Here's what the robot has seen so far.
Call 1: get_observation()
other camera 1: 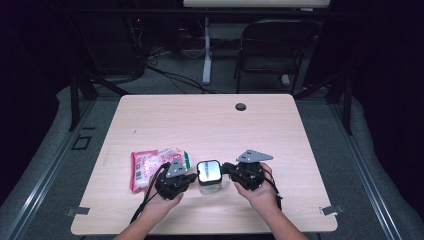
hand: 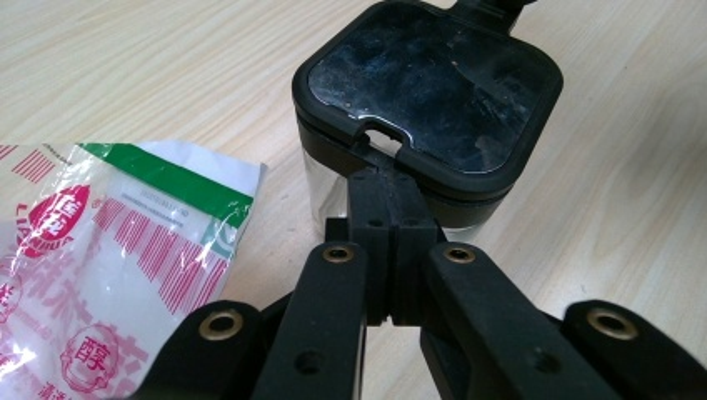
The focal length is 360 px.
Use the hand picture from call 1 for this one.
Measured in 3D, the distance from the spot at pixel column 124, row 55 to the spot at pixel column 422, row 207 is 261mm.
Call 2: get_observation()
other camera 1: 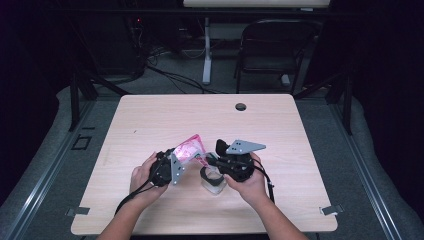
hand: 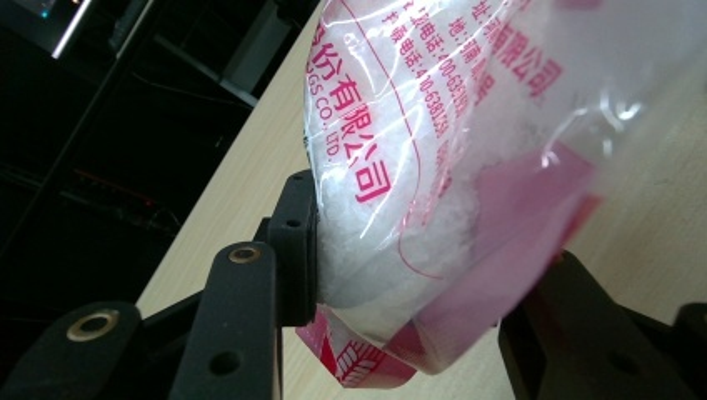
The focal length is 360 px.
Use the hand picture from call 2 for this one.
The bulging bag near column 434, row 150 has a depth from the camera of 69mm.
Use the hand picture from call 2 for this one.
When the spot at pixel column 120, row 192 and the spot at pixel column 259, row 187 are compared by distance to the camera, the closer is the spot at pixel column 259, row 187.
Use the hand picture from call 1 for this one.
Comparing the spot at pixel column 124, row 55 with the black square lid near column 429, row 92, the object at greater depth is the spot at pixel column 124, row 55.
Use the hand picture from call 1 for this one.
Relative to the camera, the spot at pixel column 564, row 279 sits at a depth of 176mm.
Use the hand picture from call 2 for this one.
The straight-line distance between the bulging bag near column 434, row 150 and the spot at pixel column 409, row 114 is 10mm.
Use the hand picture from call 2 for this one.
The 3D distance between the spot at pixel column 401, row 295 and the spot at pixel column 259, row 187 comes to 308mm.
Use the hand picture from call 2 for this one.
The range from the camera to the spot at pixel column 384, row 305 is 71mm.
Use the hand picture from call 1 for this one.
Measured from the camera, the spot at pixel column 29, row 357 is 117mm away.
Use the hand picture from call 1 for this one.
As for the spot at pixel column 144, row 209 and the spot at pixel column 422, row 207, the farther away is the spot at pixel column 144, row 209.
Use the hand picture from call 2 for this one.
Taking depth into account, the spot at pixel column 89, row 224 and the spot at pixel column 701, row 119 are 1511mm apart.
